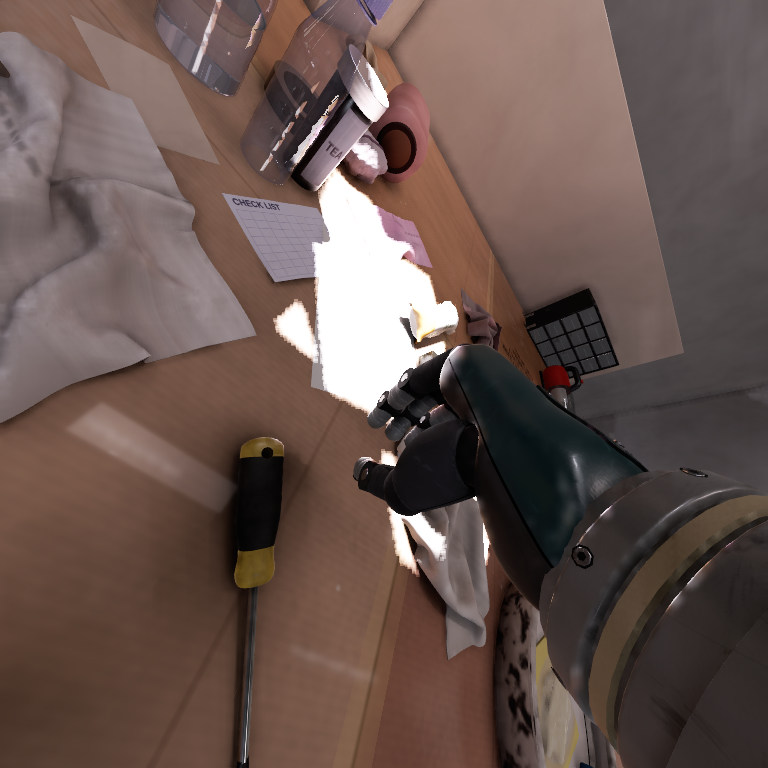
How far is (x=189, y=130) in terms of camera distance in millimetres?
290

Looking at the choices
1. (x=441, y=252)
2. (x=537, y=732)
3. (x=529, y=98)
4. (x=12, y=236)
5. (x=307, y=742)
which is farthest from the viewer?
(x=529, y=98)

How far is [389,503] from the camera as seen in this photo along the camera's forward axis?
0.126 meters

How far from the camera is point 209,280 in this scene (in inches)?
10.11

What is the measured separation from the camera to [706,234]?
2153mm

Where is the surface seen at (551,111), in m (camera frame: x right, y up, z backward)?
(0.611, 0.994, -1.018)

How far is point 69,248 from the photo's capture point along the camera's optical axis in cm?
18.9

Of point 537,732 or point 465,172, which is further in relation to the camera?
point 465,172

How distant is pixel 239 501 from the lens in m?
0.206

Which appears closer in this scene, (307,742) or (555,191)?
(307,742)

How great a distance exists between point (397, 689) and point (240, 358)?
35.7 centimetres

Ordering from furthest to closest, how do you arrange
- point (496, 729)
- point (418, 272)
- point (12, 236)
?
point (418, 272)
point (496, 729)
point (12, 236)

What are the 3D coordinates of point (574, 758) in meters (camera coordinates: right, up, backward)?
(0.308, -0.605, -0.451)

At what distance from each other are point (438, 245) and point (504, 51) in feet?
2.651

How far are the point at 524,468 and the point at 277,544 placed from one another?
9.15 inches

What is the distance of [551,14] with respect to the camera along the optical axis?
2.885 ft

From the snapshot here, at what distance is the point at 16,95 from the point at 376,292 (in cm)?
36.8

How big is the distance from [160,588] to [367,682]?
20.7 centimetres

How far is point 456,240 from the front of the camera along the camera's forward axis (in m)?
0.947

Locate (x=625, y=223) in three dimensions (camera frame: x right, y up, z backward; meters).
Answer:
(1.016, 0.675, -1.173)

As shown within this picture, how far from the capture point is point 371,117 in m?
0.334

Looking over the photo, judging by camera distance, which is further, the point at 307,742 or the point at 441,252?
the point at 441,252

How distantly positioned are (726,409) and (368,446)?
14.184 ft
